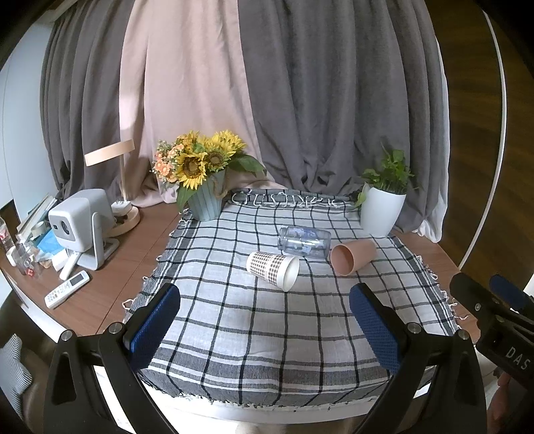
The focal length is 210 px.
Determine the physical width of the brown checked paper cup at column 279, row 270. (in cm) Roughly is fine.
6 centimeters.
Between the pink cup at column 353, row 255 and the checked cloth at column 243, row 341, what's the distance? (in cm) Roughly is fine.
28 centimeters.
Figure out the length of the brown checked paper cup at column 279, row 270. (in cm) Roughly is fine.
11 centimeters.
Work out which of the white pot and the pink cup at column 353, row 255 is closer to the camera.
The pink cup.
